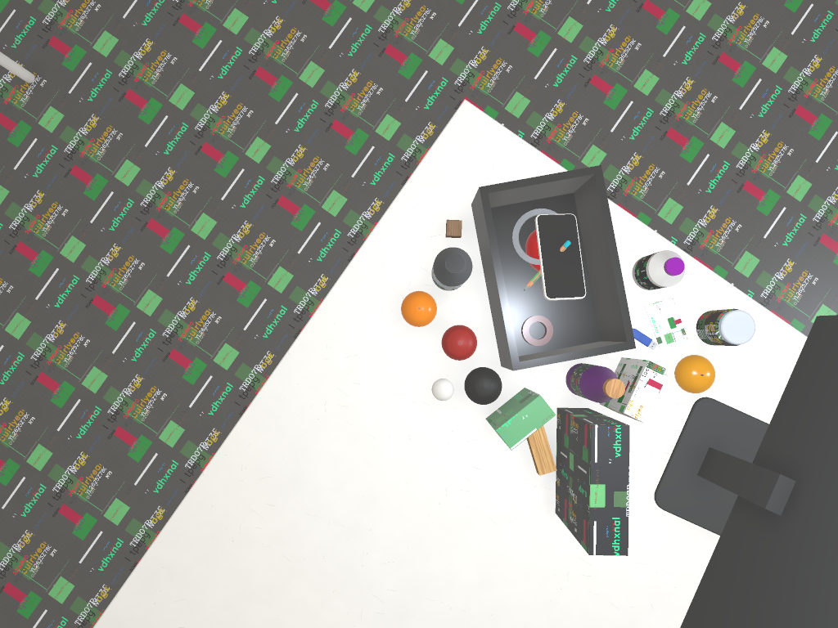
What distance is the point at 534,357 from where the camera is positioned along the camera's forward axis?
1.275 m

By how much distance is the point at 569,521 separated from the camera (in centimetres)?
128.0

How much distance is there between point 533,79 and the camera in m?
2.153

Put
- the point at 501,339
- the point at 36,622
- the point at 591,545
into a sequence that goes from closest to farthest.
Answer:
the point at 591,545 → the point at 501,339 → the point at 36,622

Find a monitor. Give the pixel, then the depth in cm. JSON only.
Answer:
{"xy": [771, 510], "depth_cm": 112.7}

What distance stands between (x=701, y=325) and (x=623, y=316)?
0.224 meters

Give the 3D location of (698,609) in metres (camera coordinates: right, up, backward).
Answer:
(0.446, -0.472, -1.240)

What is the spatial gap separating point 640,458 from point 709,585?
0.248 metres

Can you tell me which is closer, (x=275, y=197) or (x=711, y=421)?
(x=711, y=421)

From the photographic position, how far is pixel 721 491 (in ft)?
4.582

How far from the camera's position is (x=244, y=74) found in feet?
7.043

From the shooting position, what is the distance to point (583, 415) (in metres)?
1.270

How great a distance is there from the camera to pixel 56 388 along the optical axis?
6.956ft

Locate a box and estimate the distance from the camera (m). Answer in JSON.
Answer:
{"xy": [593, 479], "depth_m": 1.137}

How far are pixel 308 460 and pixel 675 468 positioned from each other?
662mm

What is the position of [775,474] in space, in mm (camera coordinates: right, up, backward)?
(524, -236, -1141)

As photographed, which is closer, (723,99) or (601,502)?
(601,502)

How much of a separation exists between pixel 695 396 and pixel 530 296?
0.350 m

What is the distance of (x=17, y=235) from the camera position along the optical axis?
213.0cm
